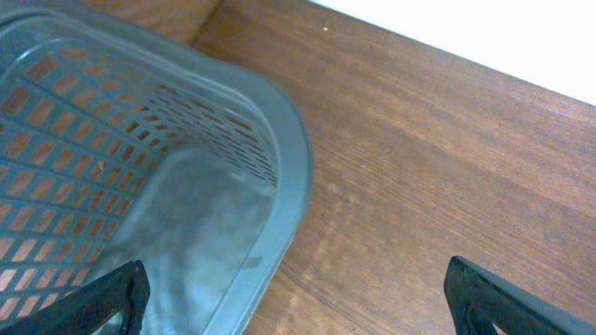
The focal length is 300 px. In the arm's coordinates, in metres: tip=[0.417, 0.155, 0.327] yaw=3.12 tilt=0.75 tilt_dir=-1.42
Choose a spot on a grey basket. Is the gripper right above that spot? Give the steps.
Grey basket: pixel (123, 106)
Going straight down, the gripper lands at: (336, 261)
Error right in the image: about -0.244 m
Error up in the image: about 0.176 m
Image right, in the arm's axes = (cos(yaw), sin(yaw)) = (cos(3.12), sin(3.12)) = (-1.000, 0.022)
Image up, in the arm's axes = (-sin(yaw), cos(yaw)) = (-0.022, -1.000)
Move = error right * image right + error up * image up = -0.244 * (-1.000, 0.022) + 0.176 * (-0.022, -1.000) = (0.240, -0.181) m
New position = tip + move = (0.417, 0.155) + (0.240, -0.181) = (0.657, -0.026) m
Distance to move = sqrt(0.240^2 + (-0.181)^2) = 0.301 m
Lined up (within 0.02 m)? 0.301 >= 0.02, so no
